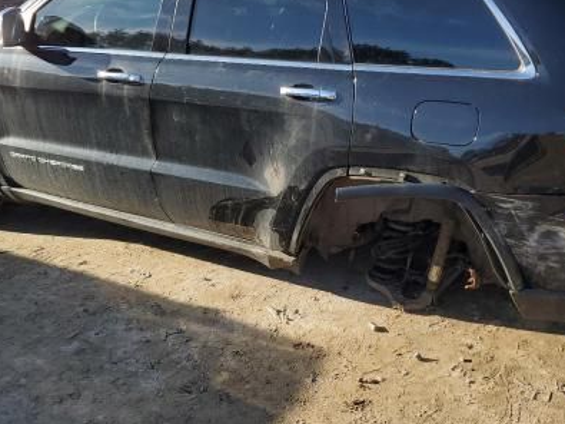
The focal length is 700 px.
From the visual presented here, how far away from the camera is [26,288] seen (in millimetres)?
3829

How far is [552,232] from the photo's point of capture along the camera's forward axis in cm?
275

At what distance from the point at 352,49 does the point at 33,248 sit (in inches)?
96.5

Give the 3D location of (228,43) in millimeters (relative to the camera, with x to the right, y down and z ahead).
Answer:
(-265, -819, 3351)

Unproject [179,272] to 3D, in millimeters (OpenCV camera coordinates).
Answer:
(-583, 342, 3968)

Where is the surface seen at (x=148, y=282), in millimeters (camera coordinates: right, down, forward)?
(-740, 388, 3860)

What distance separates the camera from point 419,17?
288cm

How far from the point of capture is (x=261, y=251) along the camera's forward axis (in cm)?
346

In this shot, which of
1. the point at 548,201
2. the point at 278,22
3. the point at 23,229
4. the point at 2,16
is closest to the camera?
the point at 548,201

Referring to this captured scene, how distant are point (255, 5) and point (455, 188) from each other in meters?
1.32

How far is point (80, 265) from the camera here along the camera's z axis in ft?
13.4

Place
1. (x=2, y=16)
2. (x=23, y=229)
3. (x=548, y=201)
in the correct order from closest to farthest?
1. (x=548, y=201)
2. (x=2, y=16)
3. (x=23, y=229)

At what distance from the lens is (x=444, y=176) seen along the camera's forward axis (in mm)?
2828

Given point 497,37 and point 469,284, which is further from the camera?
point 469,284

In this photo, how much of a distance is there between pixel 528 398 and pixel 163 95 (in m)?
2.18

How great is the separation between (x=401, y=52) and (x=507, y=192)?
0.73 metres

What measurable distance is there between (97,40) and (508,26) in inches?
85.9

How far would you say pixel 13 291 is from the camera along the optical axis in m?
3.80

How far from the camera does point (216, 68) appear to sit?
11.0 ft

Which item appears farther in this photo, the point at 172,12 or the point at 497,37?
the point at 172,12

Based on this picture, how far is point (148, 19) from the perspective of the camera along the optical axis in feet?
11.8

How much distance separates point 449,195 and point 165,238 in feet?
6.99

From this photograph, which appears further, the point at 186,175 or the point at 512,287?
the point at 186,175
